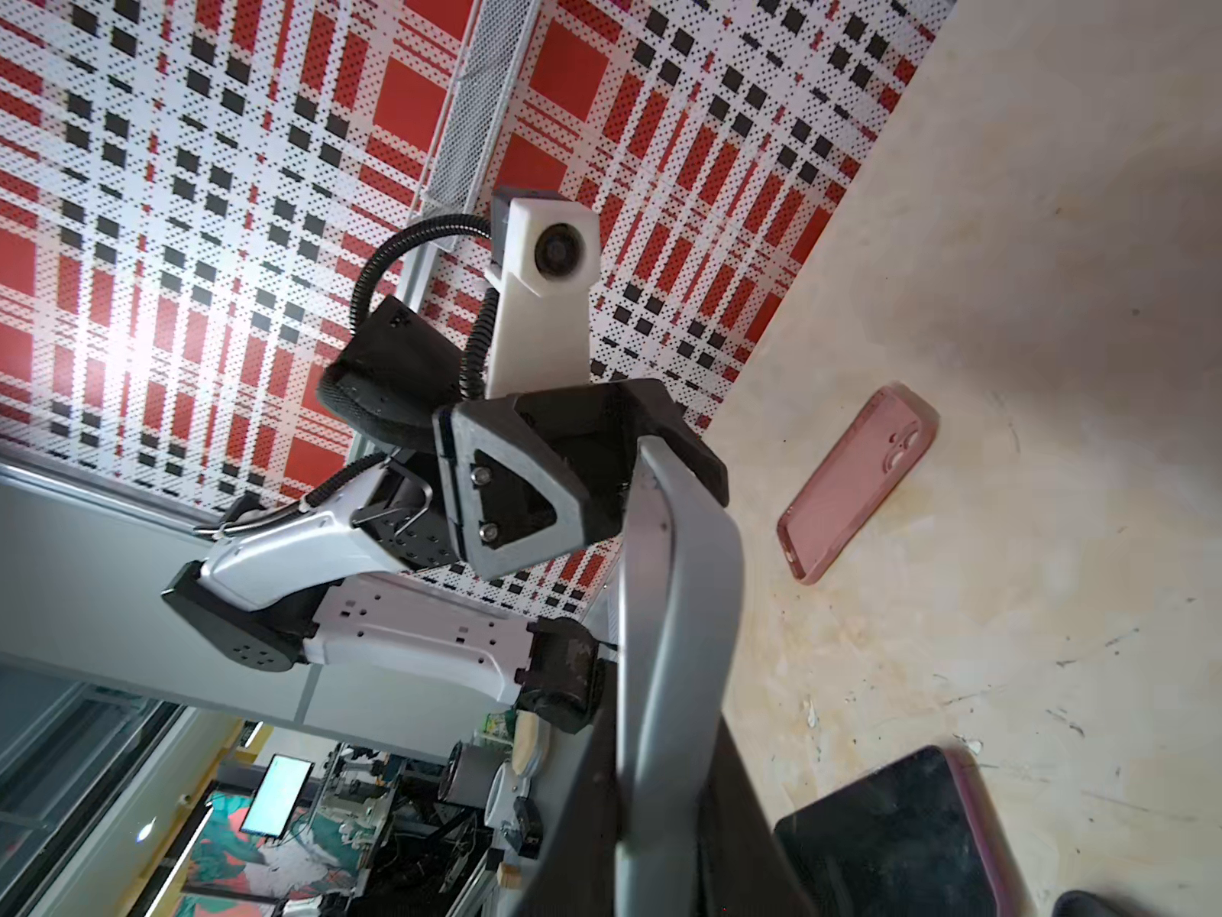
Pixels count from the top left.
* **farthest of the phone at pixel (x=887, y=848) and the pink case at pixel (x=887, y=437):** the pink case
* **distance between the pink case at pixel (x=887, y=437) and the phone at pixel (x=887, y=848):** 0.239 meters
* **the pink case at pixel (x=887, y=437) max extent:** 0.159 meters
